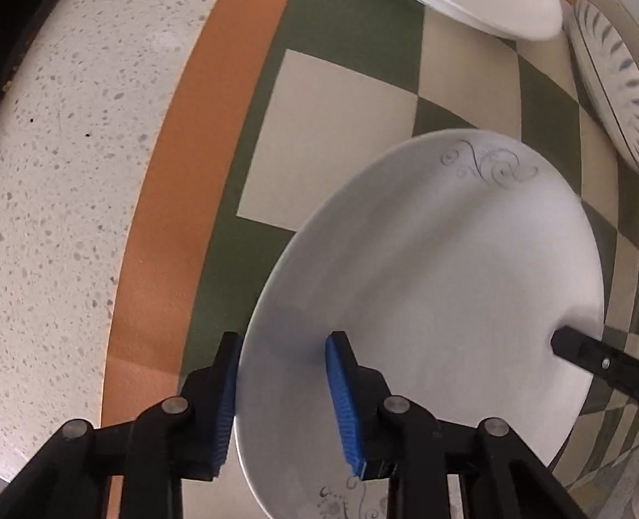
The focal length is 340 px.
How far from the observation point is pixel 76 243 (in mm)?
113

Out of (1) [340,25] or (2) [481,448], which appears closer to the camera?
(2) [481,448]

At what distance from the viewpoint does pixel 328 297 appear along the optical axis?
12.1cm

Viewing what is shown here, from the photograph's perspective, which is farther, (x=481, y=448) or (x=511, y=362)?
(x=511, y=362)

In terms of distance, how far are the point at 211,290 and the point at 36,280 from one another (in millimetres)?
81

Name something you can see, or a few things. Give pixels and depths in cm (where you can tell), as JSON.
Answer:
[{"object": "speckled countertop", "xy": [60, 154], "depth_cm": 10.8}, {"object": "blue-striped plate", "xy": [621, 88]}, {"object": "white plate", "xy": [433, 297], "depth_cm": 14.7}]

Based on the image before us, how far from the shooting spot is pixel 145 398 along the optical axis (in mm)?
122

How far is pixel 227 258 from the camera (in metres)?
0.13

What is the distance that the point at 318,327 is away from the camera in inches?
4.74

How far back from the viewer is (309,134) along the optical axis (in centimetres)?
13.6

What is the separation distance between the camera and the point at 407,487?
53mm

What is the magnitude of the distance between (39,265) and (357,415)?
0.14 m

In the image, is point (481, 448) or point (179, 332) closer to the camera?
point (481, 448)

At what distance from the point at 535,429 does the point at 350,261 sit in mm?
166

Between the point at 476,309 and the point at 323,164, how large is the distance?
4.00 inches

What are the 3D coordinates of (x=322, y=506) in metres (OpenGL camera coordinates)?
(0.004, -0.103, -0.115)

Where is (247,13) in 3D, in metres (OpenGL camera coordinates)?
(-0.031, 0.116, -0.126)

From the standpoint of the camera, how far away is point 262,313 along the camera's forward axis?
0.336 ft
